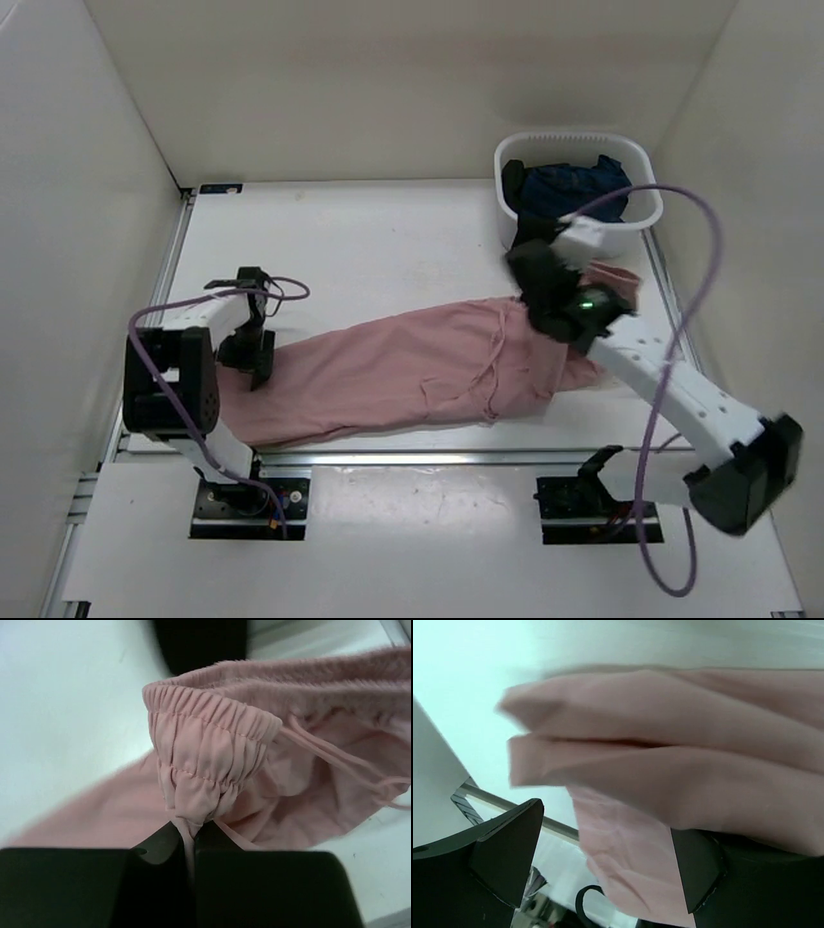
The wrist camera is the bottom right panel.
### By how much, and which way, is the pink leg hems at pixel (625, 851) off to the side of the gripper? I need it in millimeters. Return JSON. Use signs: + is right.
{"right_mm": 14}

